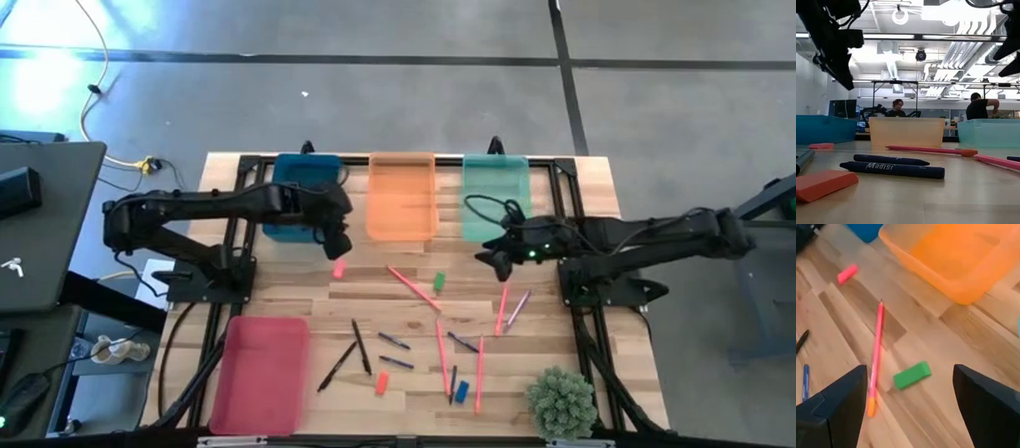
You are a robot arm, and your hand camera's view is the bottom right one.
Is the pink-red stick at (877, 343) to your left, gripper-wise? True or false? true
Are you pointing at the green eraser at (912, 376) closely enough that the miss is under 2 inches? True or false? false
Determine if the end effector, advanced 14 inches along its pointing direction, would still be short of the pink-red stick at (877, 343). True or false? false
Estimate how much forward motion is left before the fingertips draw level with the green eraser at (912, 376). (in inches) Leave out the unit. 5.9
